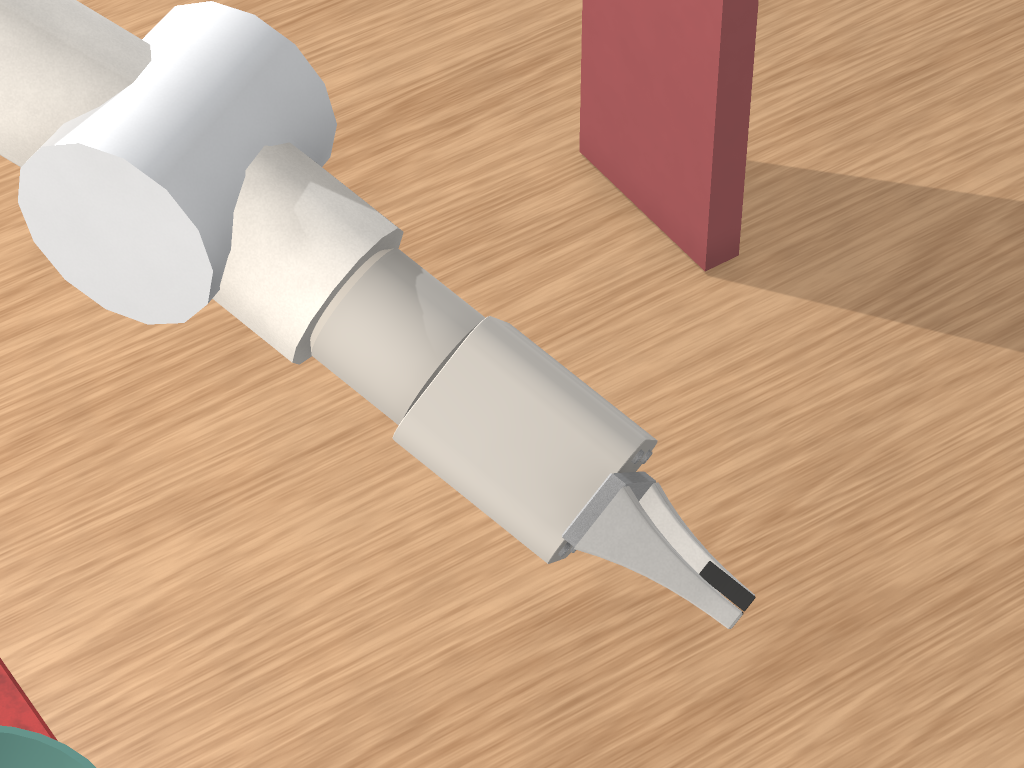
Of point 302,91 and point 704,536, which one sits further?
point 704,536

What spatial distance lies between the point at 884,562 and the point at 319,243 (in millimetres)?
1348

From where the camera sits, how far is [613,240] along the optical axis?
239.9 cm

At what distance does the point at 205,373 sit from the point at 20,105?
1.437 m

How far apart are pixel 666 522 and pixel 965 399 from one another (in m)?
1.392

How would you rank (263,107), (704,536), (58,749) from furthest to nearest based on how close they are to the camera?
(704,536), (58,749), (263,107)

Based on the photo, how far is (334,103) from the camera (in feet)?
8.291

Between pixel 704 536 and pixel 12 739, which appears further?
pixel 704 536

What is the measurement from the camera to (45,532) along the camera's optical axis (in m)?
2.168

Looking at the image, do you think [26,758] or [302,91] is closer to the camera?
[302,91]

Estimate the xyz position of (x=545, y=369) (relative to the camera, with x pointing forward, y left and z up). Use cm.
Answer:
(84.1, -1.0, 0.4)

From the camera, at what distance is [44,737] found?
1003mm

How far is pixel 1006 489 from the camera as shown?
219.7cm

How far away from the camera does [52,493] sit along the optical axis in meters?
2.196

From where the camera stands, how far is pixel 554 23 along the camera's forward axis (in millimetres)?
2607

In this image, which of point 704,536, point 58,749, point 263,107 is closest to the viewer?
point 263,107

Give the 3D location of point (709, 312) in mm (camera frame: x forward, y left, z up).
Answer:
(2337, -166, 60)

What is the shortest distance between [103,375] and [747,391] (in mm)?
530

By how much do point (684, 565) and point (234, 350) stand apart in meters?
1.532

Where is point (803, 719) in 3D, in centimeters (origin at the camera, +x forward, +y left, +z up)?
(204.0, -21.4, -24.7)

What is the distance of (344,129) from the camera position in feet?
8.209

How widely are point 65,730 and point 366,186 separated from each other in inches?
24.74

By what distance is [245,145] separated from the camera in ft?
2.826
